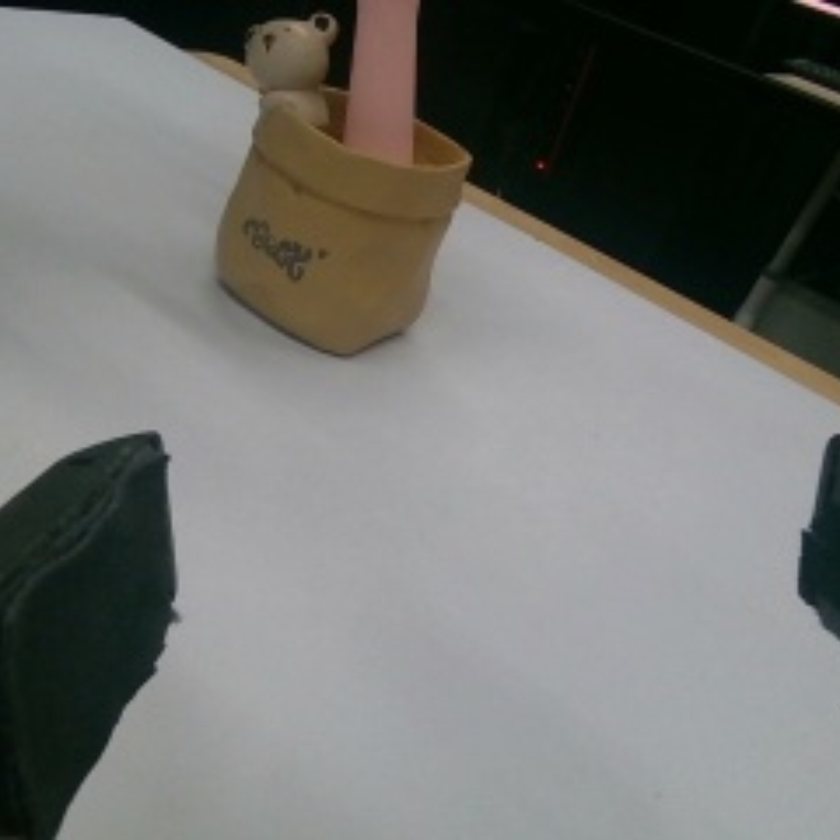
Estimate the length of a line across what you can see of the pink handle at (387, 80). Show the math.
Real span ≈ 2.1 cm
Opposite edges: (352, 78), (415, 83)
Apparent span = sqrt((415 - 352)^2 + (83 - 78)^2) = 63 px
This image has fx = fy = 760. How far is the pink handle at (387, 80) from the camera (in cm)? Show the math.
Distance from the camera = focal length * real span / apparent span = 760 * 2.1 / 63 = 25.3 cm
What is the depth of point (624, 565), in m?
0.240
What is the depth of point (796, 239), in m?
1.519
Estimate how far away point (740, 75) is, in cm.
103.7
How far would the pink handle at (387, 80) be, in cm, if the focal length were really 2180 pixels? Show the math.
Distance from the camera = focal length * real span / apparent span = 2180 * 2.1 / 63 = 72.7 cm
